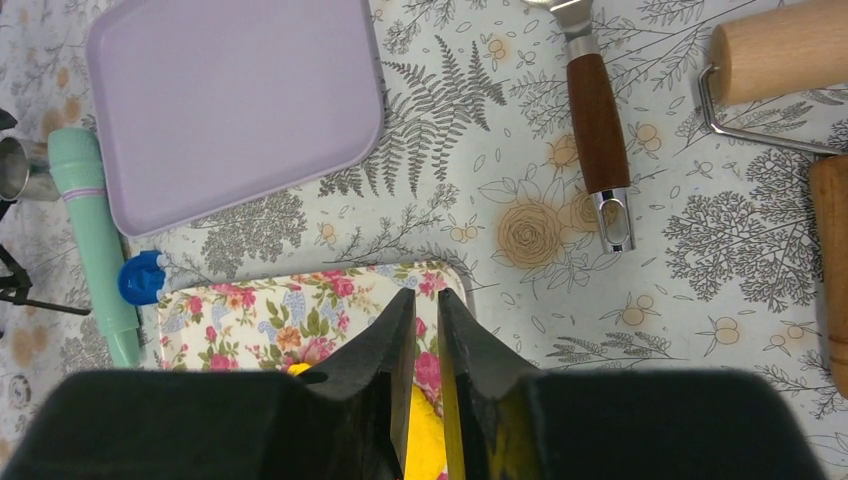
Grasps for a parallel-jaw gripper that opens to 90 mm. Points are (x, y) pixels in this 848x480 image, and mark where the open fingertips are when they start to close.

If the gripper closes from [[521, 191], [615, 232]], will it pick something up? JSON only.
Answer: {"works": false, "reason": "finger_hits_object"}

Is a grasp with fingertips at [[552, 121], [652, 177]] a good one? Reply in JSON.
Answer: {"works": true}

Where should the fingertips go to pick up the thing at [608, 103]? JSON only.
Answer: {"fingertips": [[559, 156], [644, 136]]}

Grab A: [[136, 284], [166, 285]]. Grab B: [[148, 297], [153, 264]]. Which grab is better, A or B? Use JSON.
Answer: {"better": "A", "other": "too_narrow"}

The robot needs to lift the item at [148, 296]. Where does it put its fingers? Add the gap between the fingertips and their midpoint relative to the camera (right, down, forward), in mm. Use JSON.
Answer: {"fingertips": [[133, 245], [165, 300]], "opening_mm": 66, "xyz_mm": [-262, 26, 403]}

